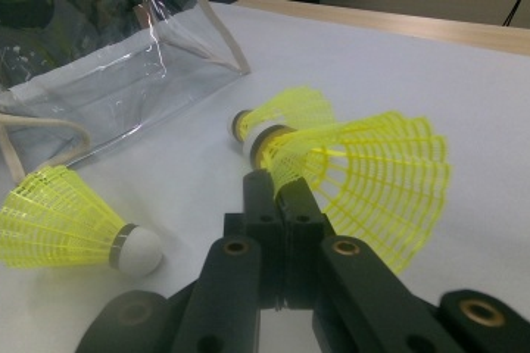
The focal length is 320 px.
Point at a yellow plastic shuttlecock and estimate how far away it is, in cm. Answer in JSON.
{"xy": [59, 228], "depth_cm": 16.8}
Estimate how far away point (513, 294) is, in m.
0.141
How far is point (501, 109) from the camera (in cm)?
22.6
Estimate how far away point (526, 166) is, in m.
0.188
